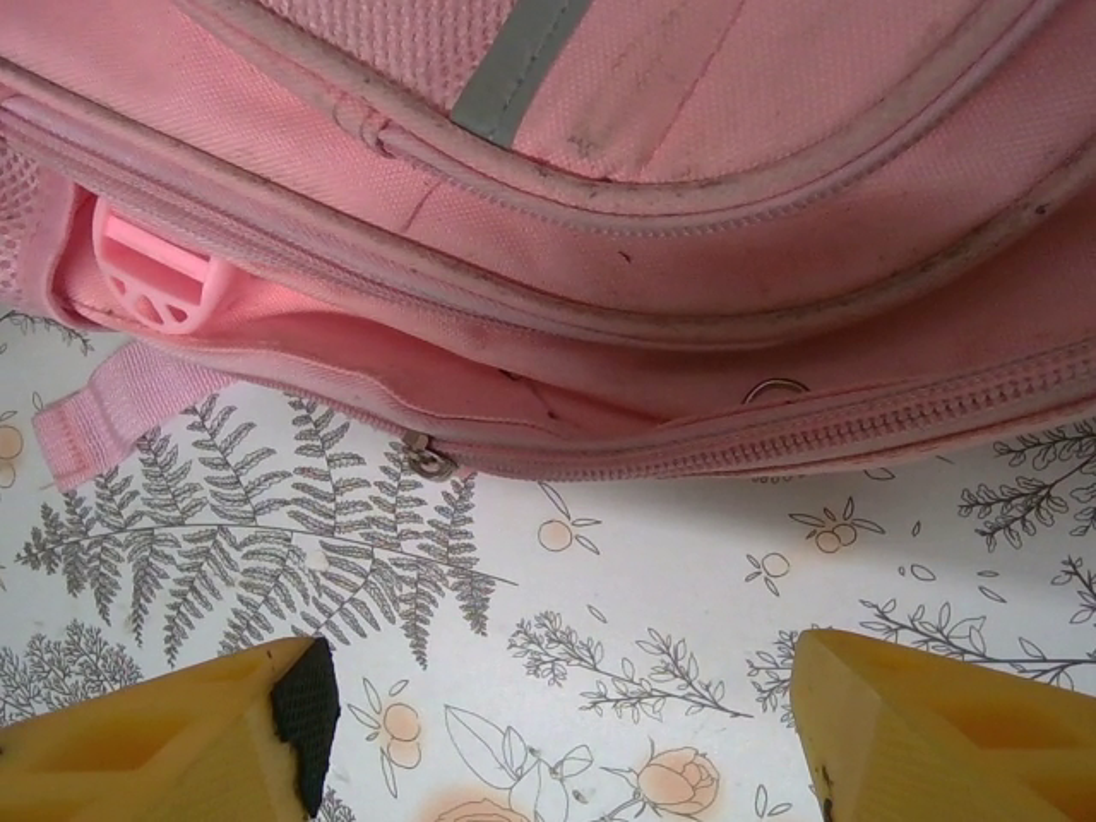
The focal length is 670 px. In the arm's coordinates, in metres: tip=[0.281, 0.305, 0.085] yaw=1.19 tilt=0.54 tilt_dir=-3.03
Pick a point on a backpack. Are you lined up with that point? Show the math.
Backpack: at (553, 238)
Spot straight below the gripper: (636, 567)
Offset right in the picture ≈ -0.006 m
Offset up in the picture ≈ 0.066 m
Picture right, in the arm's axes = (cos(yaw), sin(yaw)) = (cos(1.19), sin(1.19)) = (0.372, 0.928)
Picture up, in the arm's axes = (-sin(yaw), cos(yaw)) = (-0.928, 0.372)
Move = offset right × picture right + offset up × picture up = -0.006 × (0.372, 0.928) + 0.066 × (-0.928, 0.372) = (-0.063, 0.019) m
New position = tip + move = (0.281, 0.305) + (-0.063, 0.019) = (0.218, 0.324) m
Length of the move = √((-0.063)² + 0.019²) = 0.066 m
Lined up (within 0.02 m)? 0.066 ≥ 0.02, so no
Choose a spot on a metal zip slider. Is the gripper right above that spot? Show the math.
Metal zip slider: at (432, 466)
Spot straight below the gripper: (636, 567)
Offset right in the picture ≈ -0.050 m
Offset up in the picture ≈ 0.024 m
Picture right, in the arm's axes = (cos(yaw), sin(yaw)) = (cos(1.19), sin(1.19)) = (0.372, 0.928)
Picture up, in the arm's axes = (-sin(yaw), cos(yaw)) = (-0.928, 0.372)
Move = offset right × picture right + offset up × picture up = -0.050 × (0.372, 0.928) + 0.024 × (-0.928, 0.372) = (-0.041, -0.037) m
New position = tip + move = (0.281, 0.305) + (-0.041, -0.037) = (0.240, 0.268) m
Length of the move = √((-0.041)² + (-0.037)²) = 0.055 m
Lined up (within 0.02 m)? 0.055 ≥ 0.02, so no
